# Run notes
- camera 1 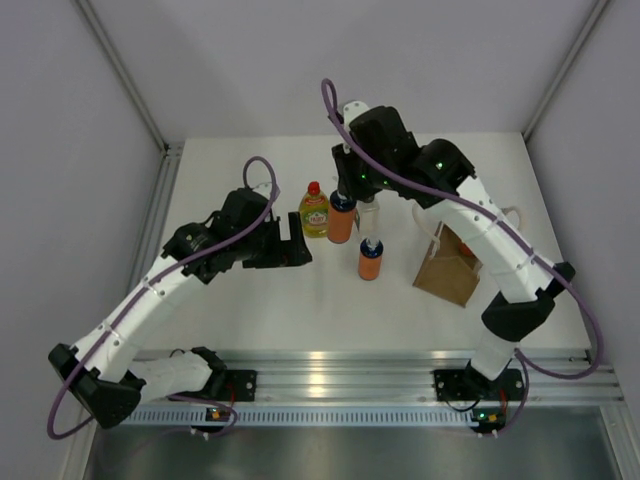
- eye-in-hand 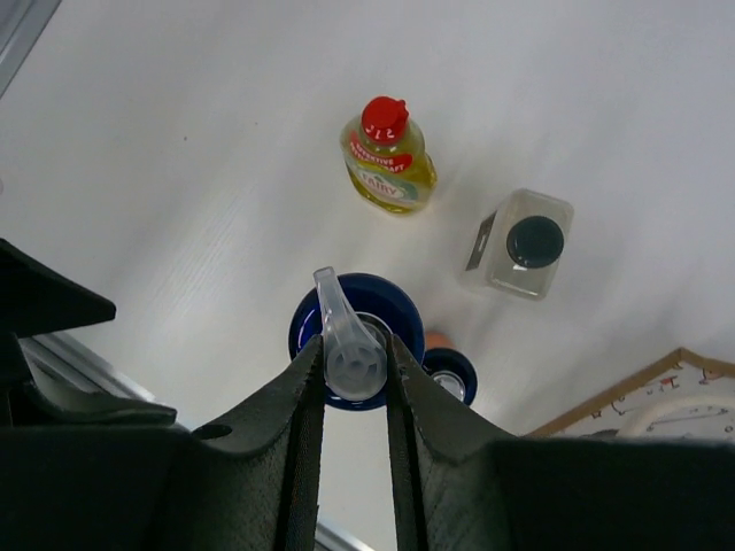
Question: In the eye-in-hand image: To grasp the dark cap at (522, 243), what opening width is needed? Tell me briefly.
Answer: Edge to edge, the dark cap at (522, 243) spans 3.7 cm.

